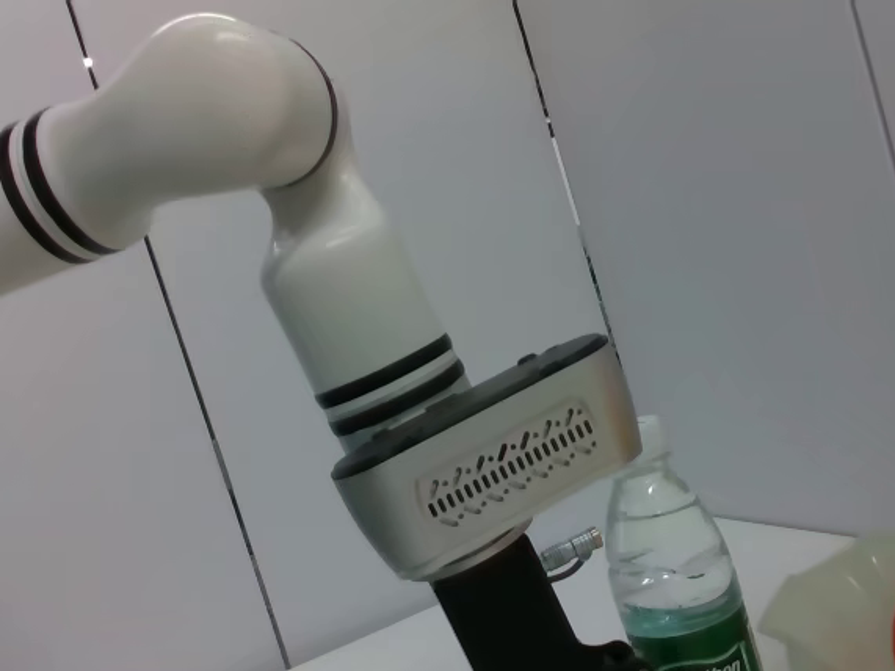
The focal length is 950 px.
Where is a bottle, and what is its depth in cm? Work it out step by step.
Location: (684, 643)
Edges: (615, 599), (732, 564)
Size in the image = √((732 - 615)² + (599 - 564)²) = 122 px
True size ≈ 5.8 cm
Distance from the camera = focal length × true size / size in the image = 950 × 5.8 / 122 = 45.2 cm
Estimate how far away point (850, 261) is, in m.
0.672
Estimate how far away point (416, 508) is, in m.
0.327
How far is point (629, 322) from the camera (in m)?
0.945
